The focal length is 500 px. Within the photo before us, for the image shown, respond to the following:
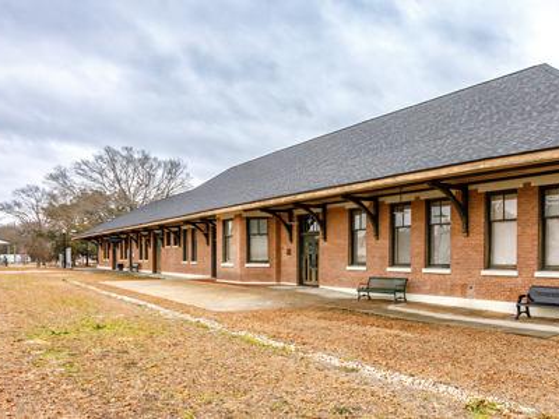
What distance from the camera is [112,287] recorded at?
72.4 feet

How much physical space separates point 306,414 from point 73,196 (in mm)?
57461

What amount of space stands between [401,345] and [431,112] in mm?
10901

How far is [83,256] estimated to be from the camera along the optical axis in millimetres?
64443

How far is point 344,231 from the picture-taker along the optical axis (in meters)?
16.9

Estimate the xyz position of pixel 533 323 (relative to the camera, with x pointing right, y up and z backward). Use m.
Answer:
(5.22, -2.35, -9.87)

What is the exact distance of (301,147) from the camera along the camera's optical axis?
87.4 feet

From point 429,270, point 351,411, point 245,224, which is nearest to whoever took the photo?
point 351,411

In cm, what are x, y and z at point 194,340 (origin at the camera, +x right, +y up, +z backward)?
(-142, -223, -880)

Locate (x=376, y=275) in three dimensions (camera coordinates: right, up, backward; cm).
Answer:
(301, -205, -1532)

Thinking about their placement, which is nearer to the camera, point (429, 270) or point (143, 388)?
point (143, 388)

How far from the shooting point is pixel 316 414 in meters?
4.77

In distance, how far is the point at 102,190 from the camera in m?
57.2

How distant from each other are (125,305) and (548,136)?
11672mm

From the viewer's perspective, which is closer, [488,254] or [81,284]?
[488,254]

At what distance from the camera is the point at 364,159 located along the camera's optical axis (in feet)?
53.3

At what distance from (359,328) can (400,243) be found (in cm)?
540

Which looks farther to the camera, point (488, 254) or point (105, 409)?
point (488, 254)

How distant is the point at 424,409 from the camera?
4.83 meters

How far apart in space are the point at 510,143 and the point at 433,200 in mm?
3545

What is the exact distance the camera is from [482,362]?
268 inches

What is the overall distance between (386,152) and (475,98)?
3.30 meters

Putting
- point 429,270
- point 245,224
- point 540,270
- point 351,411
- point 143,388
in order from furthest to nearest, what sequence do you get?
point 245,224 > point 429,270 > point 540,270 > point 143,388 > point 351,411
